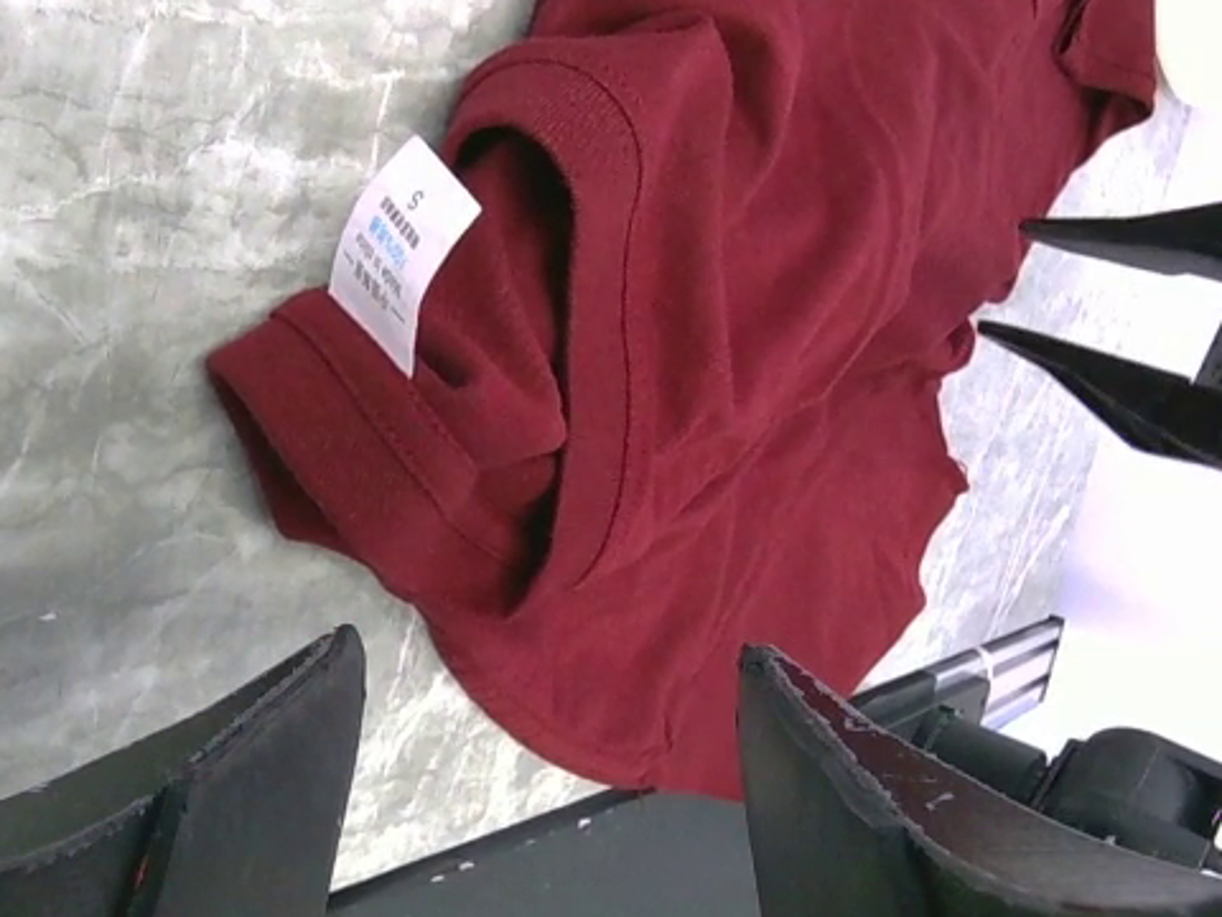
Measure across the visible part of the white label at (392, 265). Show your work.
True size ≈ 3.2 cm
Endpoints: (366, 330), (438, 158)
Size in the image = √((438 − 366)² + (330 − 158)²) = 186 px
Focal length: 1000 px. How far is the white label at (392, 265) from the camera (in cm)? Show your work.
Distance = focal length × true size ÷ size in the image = 1000 × 3.2 ÷ 186 = 17.2 cm
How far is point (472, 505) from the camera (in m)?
0.21
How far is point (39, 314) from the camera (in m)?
0.16
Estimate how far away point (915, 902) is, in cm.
6.9
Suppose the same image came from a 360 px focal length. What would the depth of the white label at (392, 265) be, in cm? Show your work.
Distance = focal length × true size ÷ size in the image = 360 × 3.2 ÷ 186 = 6.2 cm
